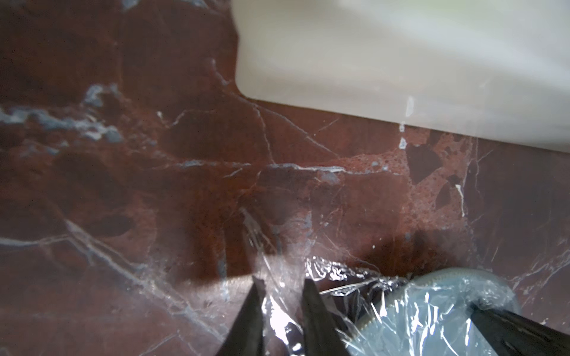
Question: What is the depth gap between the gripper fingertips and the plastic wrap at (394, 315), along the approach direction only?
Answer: The gripper's remaining advance to be level with the plastic wrap at (394, 315) is 0.4 inches.

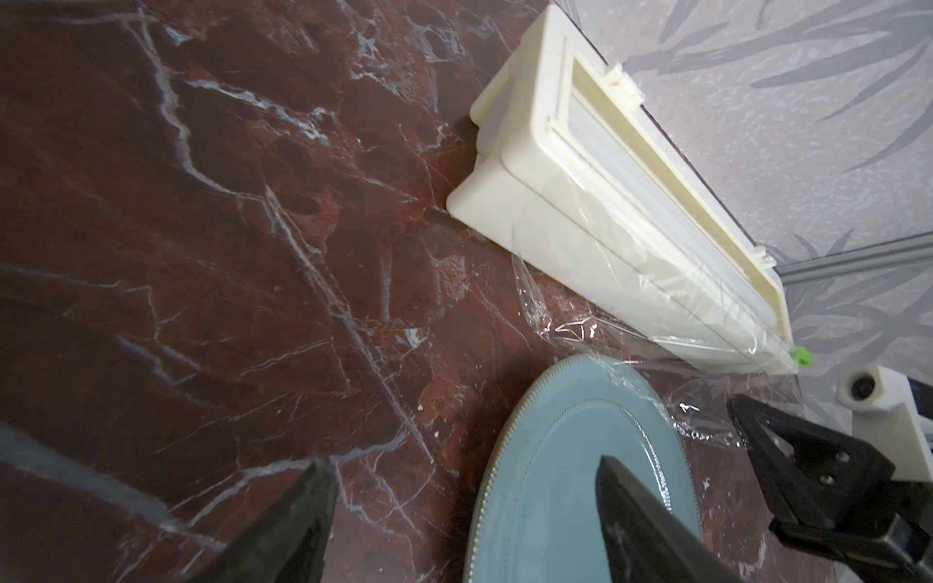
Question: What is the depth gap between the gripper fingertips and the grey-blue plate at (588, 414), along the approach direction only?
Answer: The gripper's remaining advance to be level with the grey-blue plate at (588, 414) is 3.8 inches.

